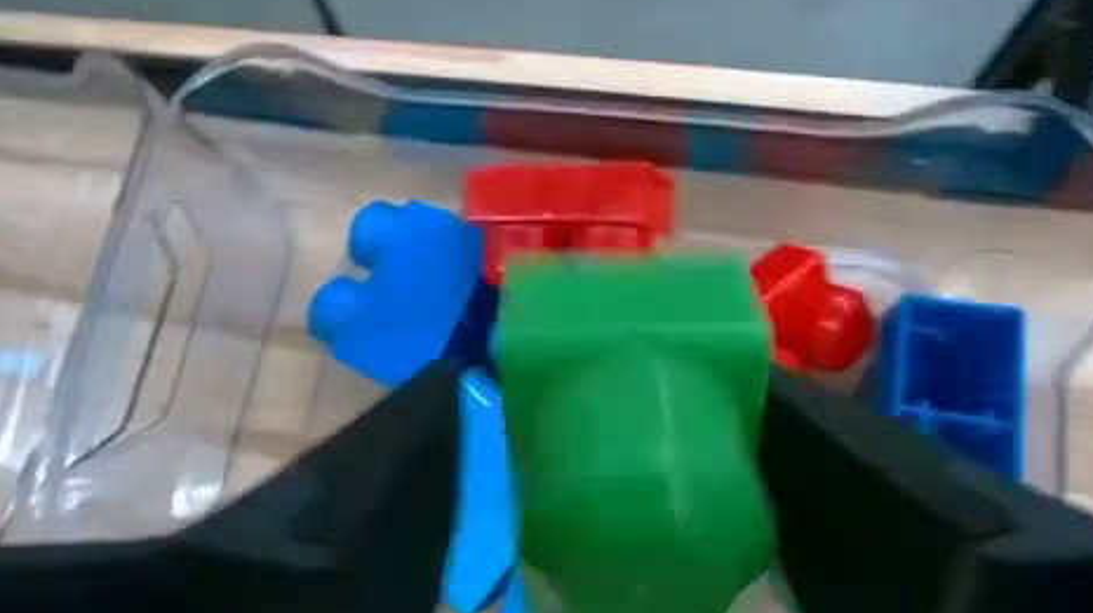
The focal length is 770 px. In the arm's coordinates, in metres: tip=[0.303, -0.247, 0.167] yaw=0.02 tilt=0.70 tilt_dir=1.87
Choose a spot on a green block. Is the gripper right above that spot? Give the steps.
Green block: pixel (631, 430)
Where the gripper would land: (612, 388)
Offset right in the image ≈ 0.006 m
Offset up in the image ≈ -0.009 m
Image right, in the arm's axes = (cos(yaw), sin(yaw)) = (cos(0.02), sin(0.02)) = (1.000, 0.020)
Image up, in the arm's axes = (-sin(yaw), cos(yaw)) = (-0.020, 1.000)
Move = offset right × image right + offset up × image up = 0.006 × (1.000, 0.020) + (-0.009) × (-0.020, 1.000) = (0.006, -0.009) m
Target = tip + move = (0.303, -0.247) + (0.006, -0.009) = (0.309, -0.256) m
Length of the move = √(0.006² + (-0.009)²) = 0.011 m
Lined up (within 0.02 m)? 0.011 < 0.02, so yes
